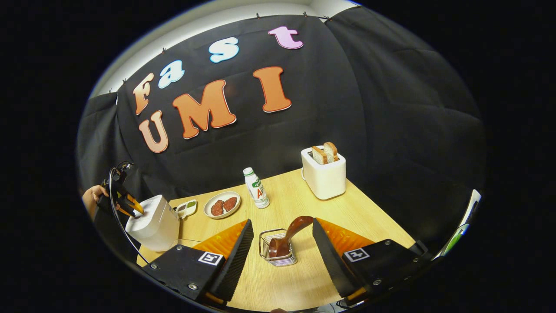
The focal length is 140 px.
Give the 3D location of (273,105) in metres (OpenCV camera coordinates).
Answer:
(-0.033, -0.338, 0.714)

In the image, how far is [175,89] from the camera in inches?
22.23

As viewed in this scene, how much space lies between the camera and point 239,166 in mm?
824

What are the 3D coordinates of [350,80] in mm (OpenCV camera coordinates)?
(460, -579, 670)

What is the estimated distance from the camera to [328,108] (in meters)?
0.741

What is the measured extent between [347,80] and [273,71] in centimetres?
47.1

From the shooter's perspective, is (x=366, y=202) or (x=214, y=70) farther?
(x=214, y=70)

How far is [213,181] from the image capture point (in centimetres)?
83.9

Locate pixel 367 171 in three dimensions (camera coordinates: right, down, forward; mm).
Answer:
(638, 99, 863)

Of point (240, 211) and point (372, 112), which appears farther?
point (372, 112)

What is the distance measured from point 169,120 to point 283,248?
925 mm

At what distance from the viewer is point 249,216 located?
0.510m

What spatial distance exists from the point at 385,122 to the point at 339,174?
528 mm

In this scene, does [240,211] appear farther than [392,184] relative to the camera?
No

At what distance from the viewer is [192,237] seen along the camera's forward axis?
0.415 meters

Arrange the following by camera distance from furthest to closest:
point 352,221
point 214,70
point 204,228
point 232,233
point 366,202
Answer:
point 214,70 > point 204,228 > point 366,202 > point 352,221 > point 232,233

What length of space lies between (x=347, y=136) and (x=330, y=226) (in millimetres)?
836

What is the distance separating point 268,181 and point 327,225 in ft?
2.155

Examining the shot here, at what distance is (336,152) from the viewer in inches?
16.90

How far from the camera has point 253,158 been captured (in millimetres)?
816

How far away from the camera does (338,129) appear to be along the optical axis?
31.27 inches

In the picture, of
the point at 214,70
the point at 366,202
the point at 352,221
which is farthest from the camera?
the point at 214,70

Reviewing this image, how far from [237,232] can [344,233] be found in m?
0.099
